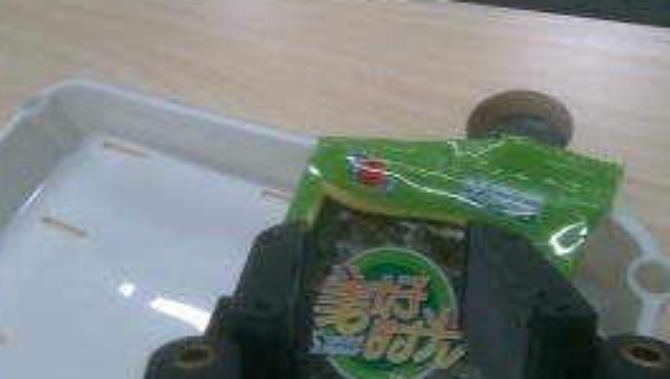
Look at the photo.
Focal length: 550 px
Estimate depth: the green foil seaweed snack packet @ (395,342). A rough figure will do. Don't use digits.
nineteen centimetres

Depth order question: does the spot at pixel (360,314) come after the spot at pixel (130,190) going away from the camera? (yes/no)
no

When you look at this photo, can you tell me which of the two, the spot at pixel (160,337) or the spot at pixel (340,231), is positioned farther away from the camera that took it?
the spot at pixel (160,337)

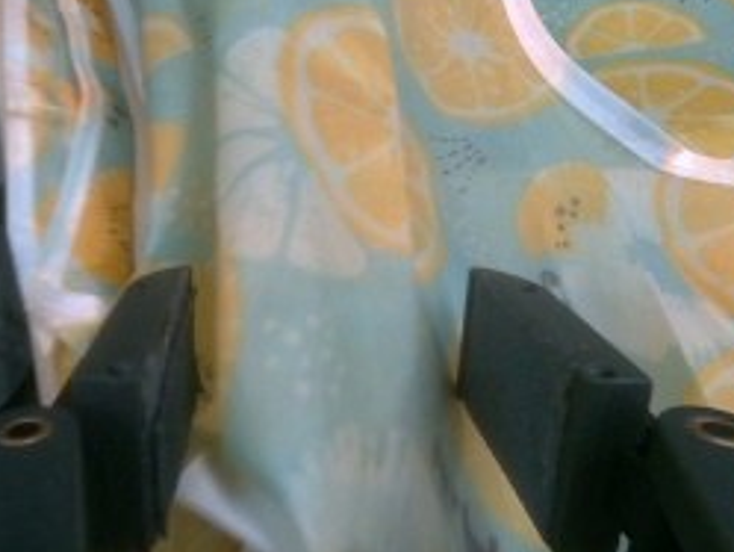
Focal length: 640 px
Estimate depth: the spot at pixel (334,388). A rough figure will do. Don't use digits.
nine centimetres

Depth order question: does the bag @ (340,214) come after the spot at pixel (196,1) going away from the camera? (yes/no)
no

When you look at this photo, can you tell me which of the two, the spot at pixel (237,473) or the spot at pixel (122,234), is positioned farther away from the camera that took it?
the spot at pixel (122,234)

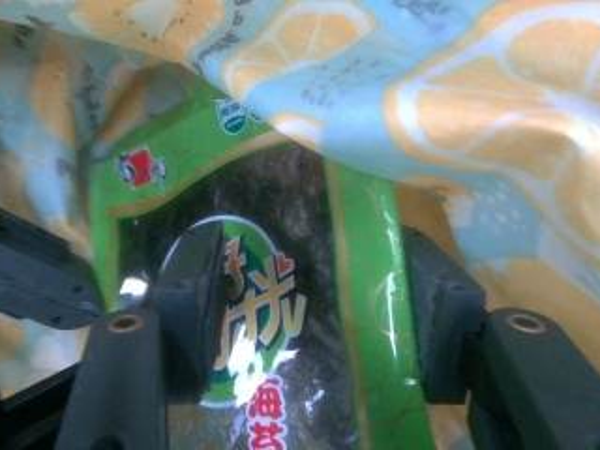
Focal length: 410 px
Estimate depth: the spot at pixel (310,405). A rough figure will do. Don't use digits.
nine centimetres

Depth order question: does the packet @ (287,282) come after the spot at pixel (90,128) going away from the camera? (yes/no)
no

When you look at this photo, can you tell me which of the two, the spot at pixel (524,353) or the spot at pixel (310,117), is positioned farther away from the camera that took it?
the spot at pixel (310,117)

